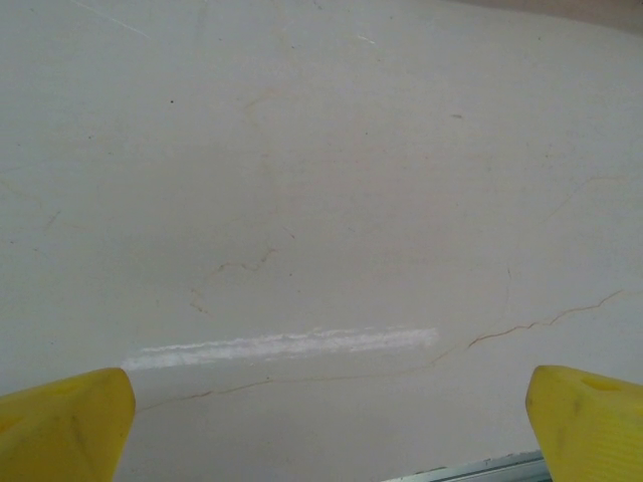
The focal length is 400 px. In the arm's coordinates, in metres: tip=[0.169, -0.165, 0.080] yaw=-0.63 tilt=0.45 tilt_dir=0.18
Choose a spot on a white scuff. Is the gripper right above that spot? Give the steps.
White scuff: at (281, 344)
Where the gripper would land: (274, 309)
Gap right in the picture ≈ 0.003 m
Gap up in the picture ≈ -0.015 m
Picture right, in the arm's axes = (cos(yaw), sin(yaw)) = (cos(-0.63), sin(-0.63)) = (0.808, -0.589)
Picture up, in the arm's axes = (-sin(yaw), cos(yaw)) = (0.589, 0.808)
Move = gap right × picture right + gap up × picture up = 0.003 × (0.808, -0.589) + (-0.015) × (0.589, 0.808) = (-0.006, -0.014) m
Goal = tip + move = (0.169, -0.165) + (-0.006, -0.014) = (0.163, -0.179) m
Distance to move = √((-0.006)² + (-0.014)²) = 0.015 m
Lined up (within 0.02 m)? 0.015 < 0.02, so yes
